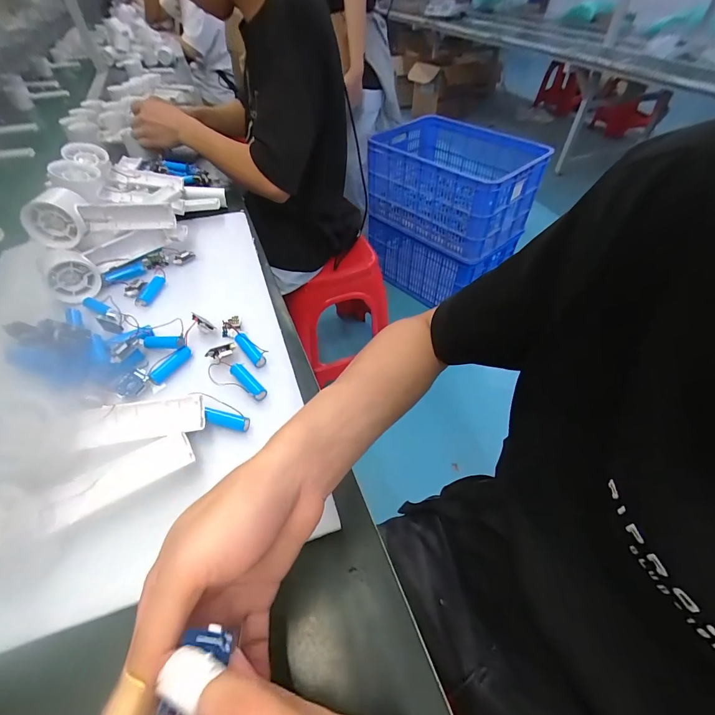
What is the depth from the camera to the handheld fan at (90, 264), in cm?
48.4
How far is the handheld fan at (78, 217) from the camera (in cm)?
44.4
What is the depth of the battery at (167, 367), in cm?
38.3
